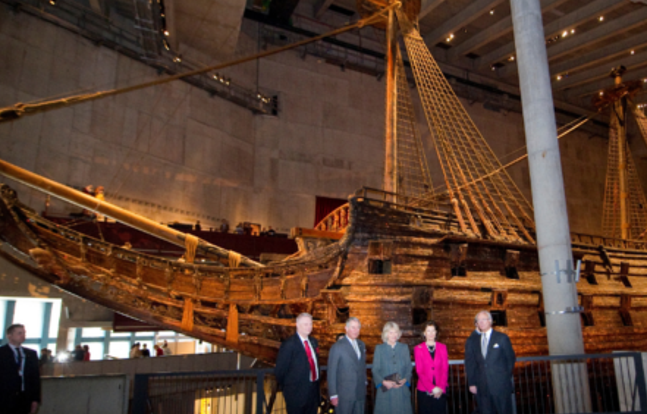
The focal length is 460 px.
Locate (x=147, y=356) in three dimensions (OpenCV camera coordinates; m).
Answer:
(-3.71, 3.20, 10.41)

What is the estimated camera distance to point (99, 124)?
42.6 ft

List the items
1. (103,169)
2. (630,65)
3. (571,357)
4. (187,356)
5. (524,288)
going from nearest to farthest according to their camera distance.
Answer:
(571,357)
(524,288)
(187,356)
(103,169)
(630,65)

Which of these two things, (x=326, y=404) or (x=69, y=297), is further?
(x=69, y=297)

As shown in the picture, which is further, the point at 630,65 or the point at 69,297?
the point at 630,65

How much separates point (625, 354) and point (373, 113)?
15.0 m

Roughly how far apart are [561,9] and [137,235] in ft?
52.2

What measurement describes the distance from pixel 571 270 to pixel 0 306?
12351 mm

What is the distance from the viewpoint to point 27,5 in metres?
12.0

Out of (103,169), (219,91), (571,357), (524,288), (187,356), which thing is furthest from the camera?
(219,91)

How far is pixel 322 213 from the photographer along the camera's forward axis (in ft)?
53.1

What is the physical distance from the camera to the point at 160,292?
7.18 meters

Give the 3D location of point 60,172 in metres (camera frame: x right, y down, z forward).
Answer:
(-6.23, -0.81, 12.10)

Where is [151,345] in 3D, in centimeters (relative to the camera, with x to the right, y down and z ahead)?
(-481, 397, 1384)

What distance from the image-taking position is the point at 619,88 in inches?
539

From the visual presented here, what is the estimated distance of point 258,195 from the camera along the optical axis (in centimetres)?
1578

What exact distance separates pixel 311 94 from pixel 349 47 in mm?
2629

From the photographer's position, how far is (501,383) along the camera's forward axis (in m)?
3.33

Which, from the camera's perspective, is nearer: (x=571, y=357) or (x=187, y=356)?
(x=571, y=357)

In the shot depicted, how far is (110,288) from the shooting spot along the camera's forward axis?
691 cm

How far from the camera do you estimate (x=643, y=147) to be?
24.0 meters

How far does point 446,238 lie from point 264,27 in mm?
12660

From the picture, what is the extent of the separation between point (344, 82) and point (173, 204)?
8.01 meters
